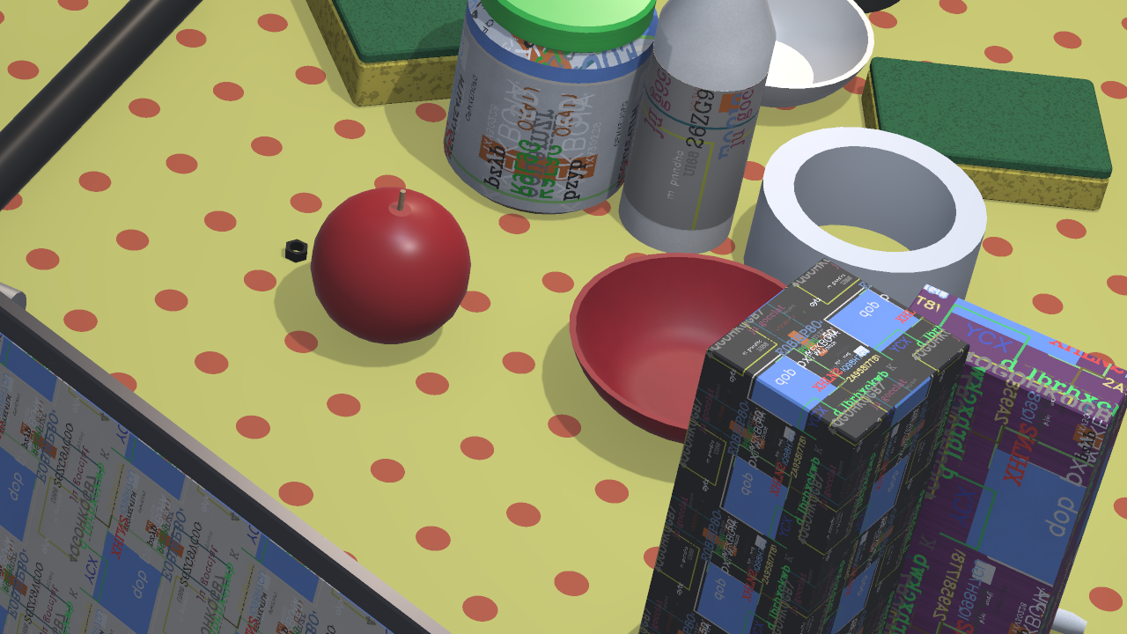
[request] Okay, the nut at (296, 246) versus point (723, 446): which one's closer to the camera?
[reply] point (723, 446)
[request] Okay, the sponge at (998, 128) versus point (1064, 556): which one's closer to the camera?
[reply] point (1064, 556)
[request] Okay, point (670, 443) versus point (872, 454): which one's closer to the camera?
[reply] point (872, 454)
